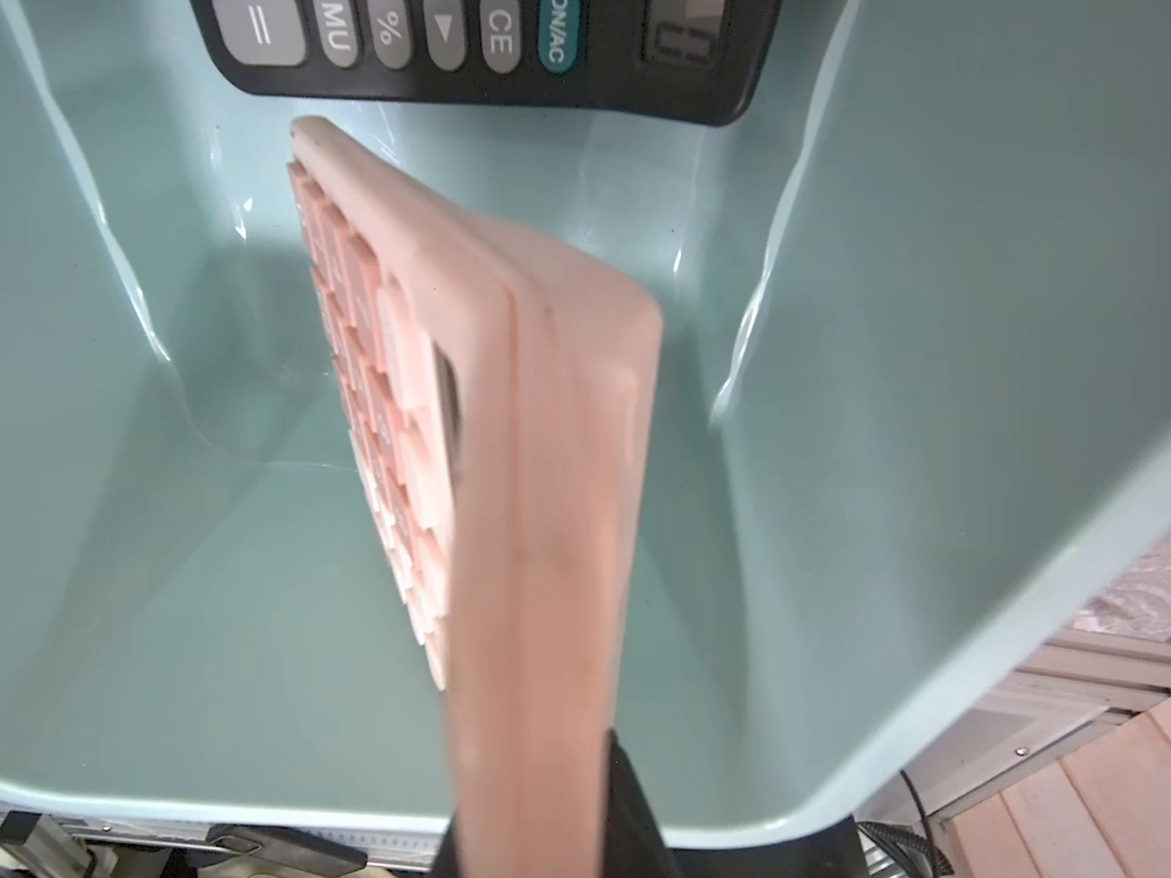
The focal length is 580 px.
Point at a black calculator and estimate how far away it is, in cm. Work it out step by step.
Pixel: (615, 23)
Edges: (200, 29), (772, 29)
Size in the image = 772 − 200 = 572 px
True size ≈ 14.4 cm
Distance = focal length × true size / size in the image = 580 × 14.4 / 572 = 14.6 cm
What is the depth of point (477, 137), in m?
0.180
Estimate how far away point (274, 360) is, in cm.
22.7
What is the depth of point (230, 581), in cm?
17.3
